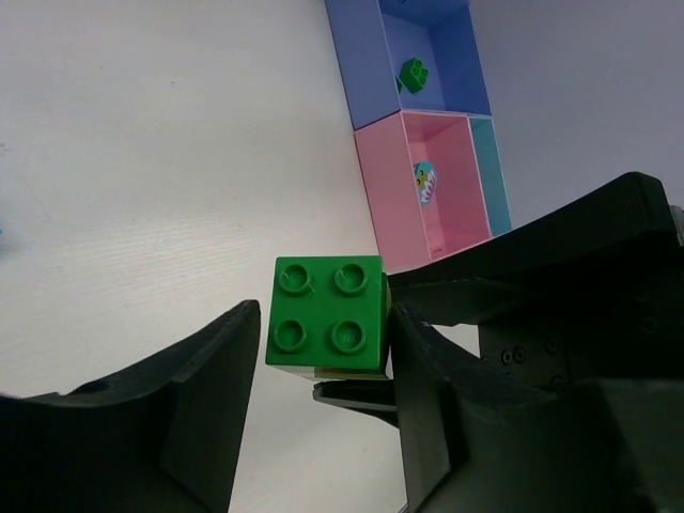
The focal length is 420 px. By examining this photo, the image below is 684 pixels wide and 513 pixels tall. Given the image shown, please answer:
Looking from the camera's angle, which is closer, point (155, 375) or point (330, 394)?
point (155, 375)

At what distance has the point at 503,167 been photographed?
69.5 cm

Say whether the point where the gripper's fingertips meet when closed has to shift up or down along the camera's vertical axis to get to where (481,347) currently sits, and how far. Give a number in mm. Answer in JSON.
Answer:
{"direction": "down", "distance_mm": 23}

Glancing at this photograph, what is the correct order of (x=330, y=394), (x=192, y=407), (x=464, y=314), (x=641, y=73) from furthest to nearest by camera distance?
(x=641, y=73) > (x=464, y=314) > (x=330, y=394) > (x=192, y=407)

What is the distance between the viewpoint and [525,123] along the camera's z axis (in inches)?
25.88

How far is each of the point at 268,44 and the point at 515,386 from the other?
0.42 m

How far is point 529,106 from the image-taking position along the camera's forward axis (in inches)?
25.47

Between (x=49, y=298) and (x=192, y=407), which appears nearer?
(x=192, y=407)

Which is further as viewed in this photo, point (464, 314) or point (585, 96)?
point (585, 96)

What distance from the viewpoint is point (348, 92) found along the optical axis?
0.48 m

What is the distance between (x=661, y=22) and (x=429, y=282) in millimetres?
610

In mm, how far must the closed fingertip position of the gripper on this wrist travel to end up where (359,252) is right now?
326

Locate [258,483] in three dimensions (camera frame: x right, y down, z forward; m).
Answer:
(-0.068, 0.189, 0.355)

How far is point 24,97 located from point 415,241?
354 mm

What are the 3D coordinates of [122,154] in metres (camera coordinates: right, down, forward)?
(-0.159, -0.080, 0.305)

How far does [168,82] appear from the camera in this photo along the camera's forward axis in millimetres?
335

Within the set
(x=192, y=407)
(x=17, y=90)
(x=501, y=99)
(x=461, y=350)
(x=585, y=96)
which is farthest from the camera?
(x=501, y=99)

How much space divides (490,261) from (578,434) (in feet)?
0.39

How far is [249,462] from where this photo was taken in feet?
1.16

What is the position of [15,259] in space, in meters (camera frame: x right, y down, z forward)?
(-0.199, -0.002, 0.256)

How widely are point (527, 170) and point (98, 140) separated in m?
0.61

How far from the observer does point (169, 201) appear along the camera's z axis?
32.7 cm

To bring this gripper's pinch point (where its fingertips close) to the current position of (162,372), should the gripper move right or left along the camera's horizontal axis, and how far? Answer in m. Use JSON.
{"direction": "left", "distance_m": 0.030}

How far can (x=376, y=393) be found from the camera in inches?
5.79

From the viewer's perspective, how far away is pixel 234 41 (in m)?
0.38

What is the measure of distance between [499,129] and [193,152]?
53.0cm

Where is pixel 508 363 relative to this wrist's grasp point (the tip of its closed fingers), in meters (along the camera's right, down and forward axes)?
(0.078, 0.026, 0.027)
